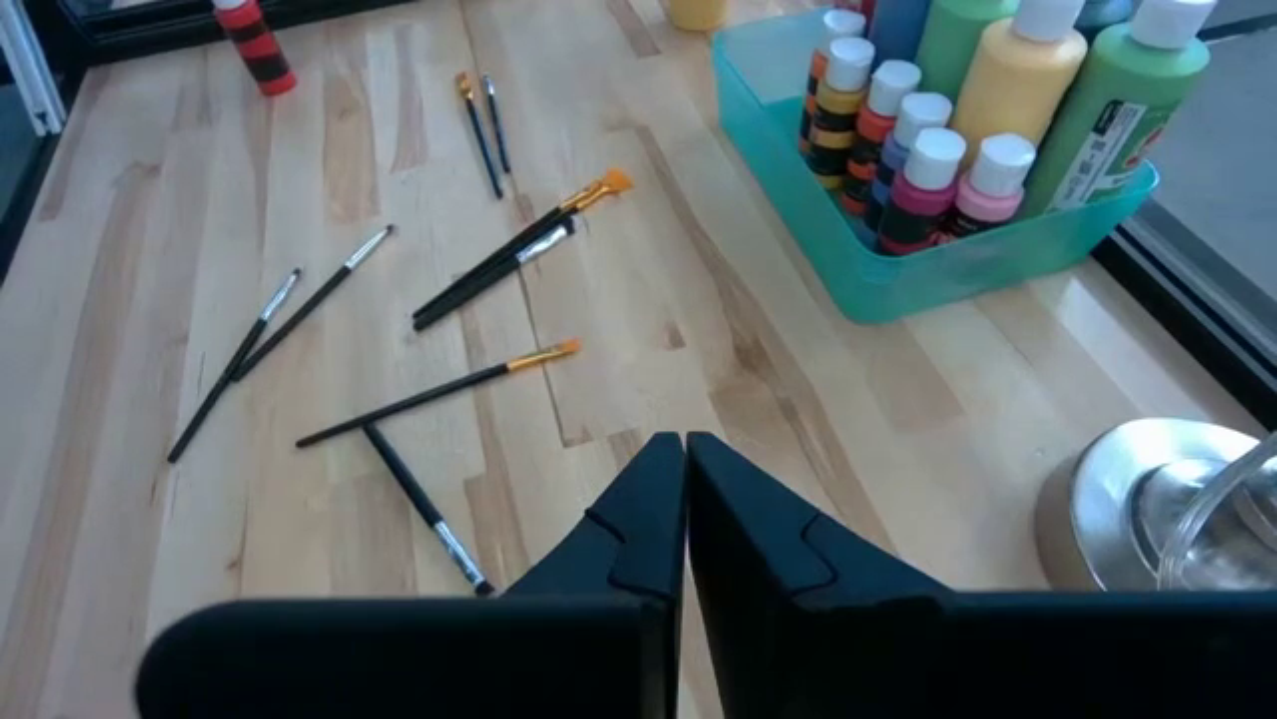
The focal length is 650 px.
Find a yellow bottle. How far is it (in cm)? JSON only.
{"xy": [1030, 50], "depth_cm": 31.6}
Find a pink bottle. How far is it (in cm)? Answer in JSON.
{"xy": [990, 186], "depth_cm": 33.3}
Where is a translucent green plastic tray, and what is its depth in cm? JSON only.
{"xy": [884, 288], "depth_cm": 36.2}
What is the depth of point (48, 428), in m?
0.387
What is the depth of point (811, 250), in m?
0.419
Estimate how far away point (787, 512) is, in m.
0.075
